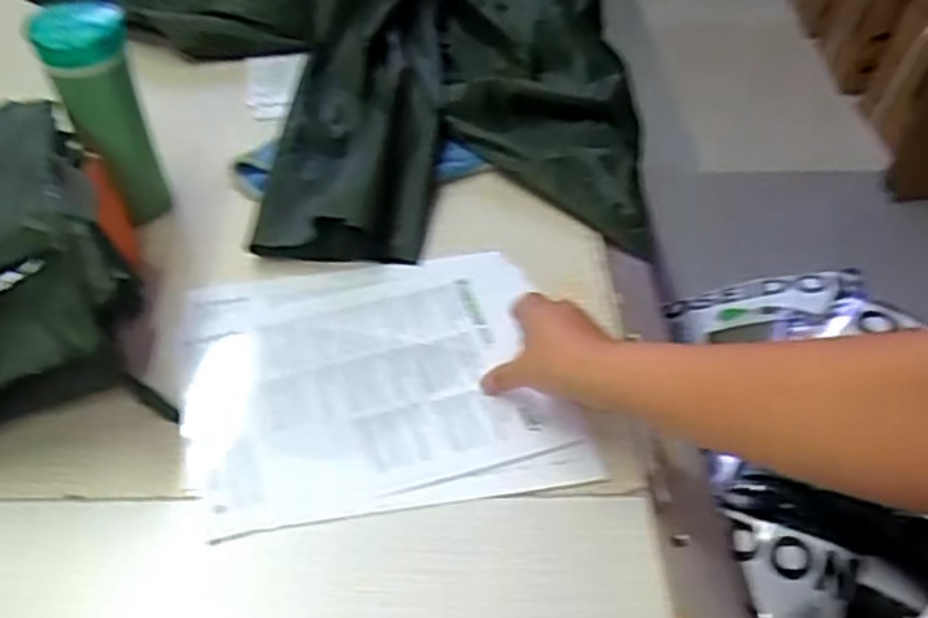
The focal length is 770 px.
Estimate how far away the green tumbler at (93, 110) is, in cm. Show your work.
Endpoints: (58, 4), (169, 212)
Real size ~ 20.9 cm
Size in pixels = sqrt((169 - 58)**2 + (212 - 4)**2) = 236 px
Distance from the camera = focal length * real size / size in pixels = 770 * 20.9 / 236 = 68.2 cm
